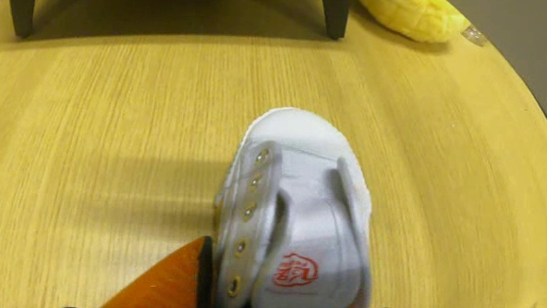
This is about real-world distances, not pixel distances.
<question>Based on this photo, what's the distance between the spot at pixel (224, 165) and the spot at pixel (474, 177)?</question>
<answer>around 19.9 centimeters</answer>
<question>I'm trying to figure out if the spot at pixel (474, 177) or the spot at pixel (24, 93) is closer to the camera. Which?</question>
<answer>the spot at pixel (24, 93)</answer>
<question>depth from camera for the spot at pixel (224, 165)</question>
<answer>around 16.9 centimeters</answer>
<question>Please determine how far apart the spot at pixel (18, 112) and the spot at pixel (24, 93) are.</question>
<answer>around 1.9 centimeters</answer>
<question>What's the camera depth reading for the spot at pixel (361, 127)?</question>
<answer>around 20.7 centimeters</answer>
<question>From where this photo was taken, how far away is the spot at pixel (18, 112)?</question>
<answer>around 14.9 centimeters</answer>
<question>I want the one farther from the camera, the spot at pixel (373, 43) or the spot at pixel (370, 179).</question>
<answer>the spot at pixel (373, 43)</answer>
<question>I need the actual distance from the spot at pixel (370, 179) to the spot at pixel (361, 127), not the on-screen one.</question>
<answer>around 4.5 centimeters</answer>
